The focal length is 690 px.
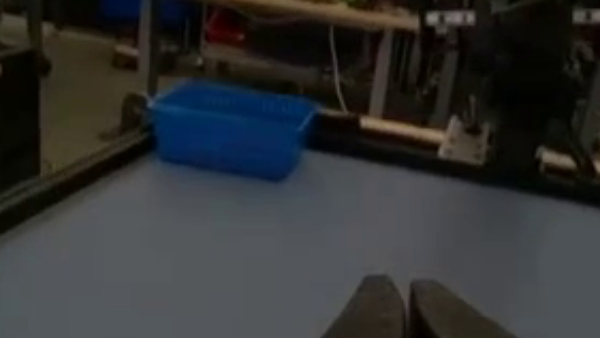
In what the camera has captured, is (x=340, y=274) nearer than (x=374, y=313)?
No

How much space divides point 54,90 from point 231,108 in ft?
10.949

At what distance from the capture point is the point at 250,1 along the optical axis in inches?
114.15

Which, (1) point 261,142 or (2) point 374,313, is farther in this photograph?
(1) point 261,142

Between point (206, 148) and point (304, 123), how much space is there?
0.319ft

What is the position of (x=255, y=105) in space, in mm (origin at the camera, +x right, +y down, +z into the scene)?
(-47, -67, 753)

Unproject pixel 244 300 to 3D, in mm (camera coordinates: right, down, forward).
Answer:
(-36, 86, 454)

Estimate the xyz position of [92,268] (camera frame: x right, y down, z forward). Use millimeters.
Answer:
(-139, 67, 474)

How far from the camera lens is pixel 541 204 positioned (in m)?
0.692

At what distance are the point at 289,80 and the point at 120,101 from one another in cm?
94.7

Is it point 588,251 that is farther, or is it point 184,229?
point 588,251

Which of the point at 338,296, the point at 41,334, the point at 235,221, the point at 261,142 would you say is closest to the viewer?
the point at 41,334

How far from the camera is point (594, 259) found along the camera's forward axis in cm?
57.6

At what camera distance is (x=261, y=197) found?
2.062 feet

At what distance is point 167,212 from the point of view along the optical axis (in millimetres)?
576

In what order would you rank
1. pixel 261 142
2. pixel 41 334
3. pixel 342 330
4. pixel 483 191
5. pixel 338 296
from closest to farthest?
pixel 342 330
pixel 41 334
pixel 338 296
pixel 261 142
pixel 483 191

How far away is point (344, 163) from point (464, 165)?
129mm

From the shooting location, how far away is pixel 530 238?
1.978 feet

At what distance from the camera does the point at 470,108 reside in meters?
0.781

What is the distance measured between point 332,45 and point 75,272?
9.201ft

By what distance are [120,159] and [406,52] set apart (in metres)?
2.524

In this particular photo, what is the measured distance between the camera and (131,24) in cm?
449.7

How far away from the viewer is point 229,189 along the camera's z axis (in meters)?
0.638
